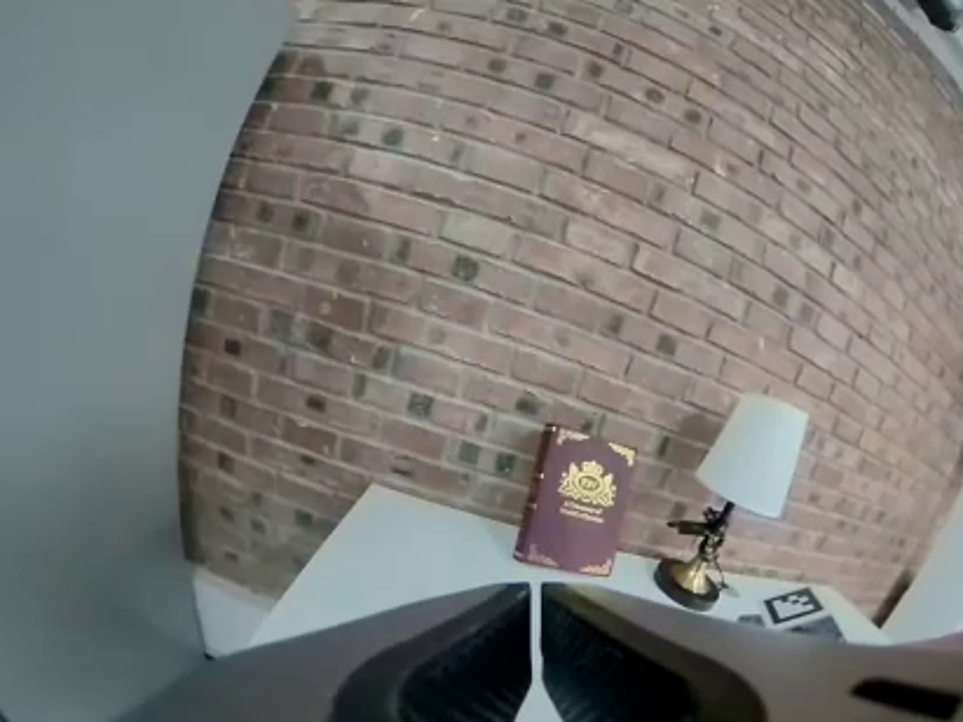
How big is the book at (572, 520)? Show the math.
Actual size: about 21.3 cm
Endpoints: (561, 568), (592, 438)
Apparent size = sqrt((592 - 561)^2 + (568 - 438)^2) = 134 px
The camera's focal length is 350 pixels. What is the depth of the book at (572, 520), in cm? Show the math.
Depth = focal length * actual size / apparent size = 350 * 21.3 / 134 = 55.6 cm
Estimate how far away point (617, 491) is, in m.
0.566
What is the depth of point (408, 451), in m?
0.596
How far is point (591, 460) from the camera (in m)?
0.564
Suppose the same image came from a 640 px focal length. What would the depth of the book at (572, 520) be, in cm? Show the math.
Depth = focal length * actual size / apparent size = 640 * 21.3 / 134 = 101.7 cm
